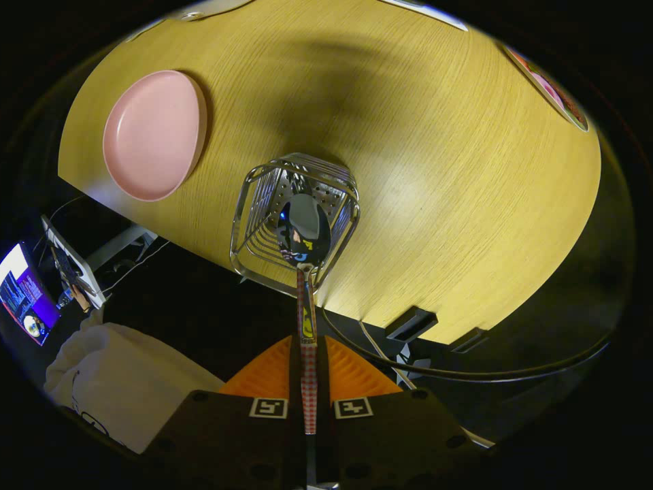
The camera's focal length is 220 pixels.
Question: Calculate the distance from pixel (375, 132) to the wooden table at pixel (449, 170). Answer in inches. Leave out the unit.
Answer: 3.4

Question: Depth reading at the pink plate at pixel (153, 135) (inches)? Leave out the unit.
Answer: 7.3

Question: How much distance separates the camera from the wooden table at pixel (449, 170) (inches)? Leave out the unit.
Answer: 7.6

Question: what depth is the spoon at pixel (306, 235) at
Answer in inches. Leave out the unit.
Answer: 6.1

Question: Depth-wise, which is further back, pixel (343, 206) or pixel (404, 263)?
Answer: pixel (404, 263)

